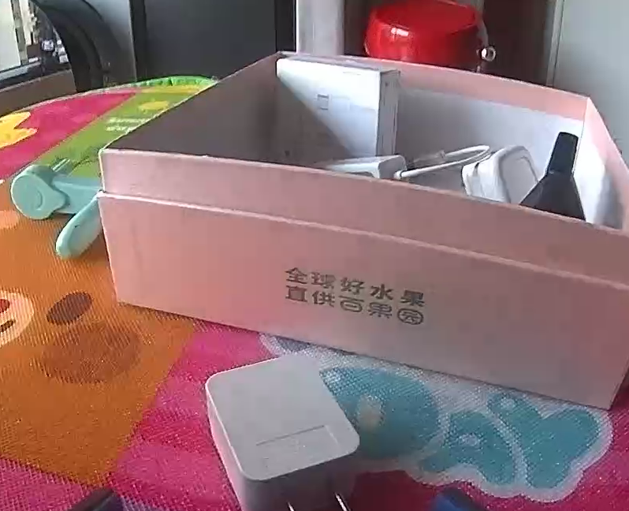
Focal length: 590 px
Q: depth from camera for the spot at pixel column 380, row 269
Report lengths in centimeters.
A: Roughly 19.2 cm
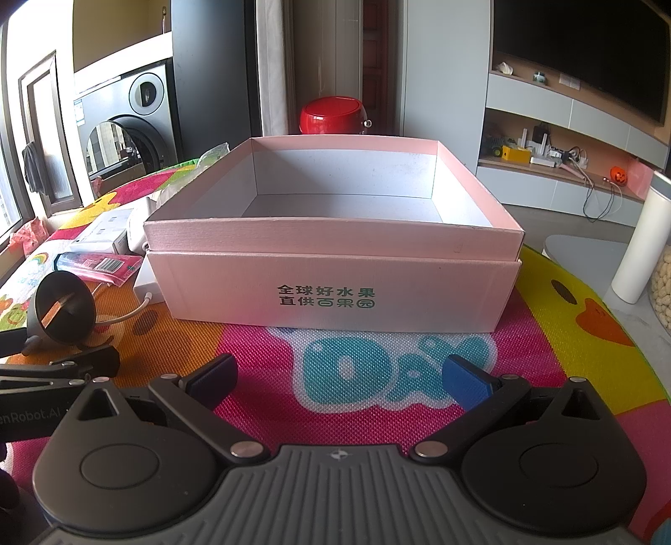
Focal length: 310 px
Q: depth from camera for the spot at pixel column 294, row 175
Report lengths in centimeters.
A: Roughly 30.5 cm
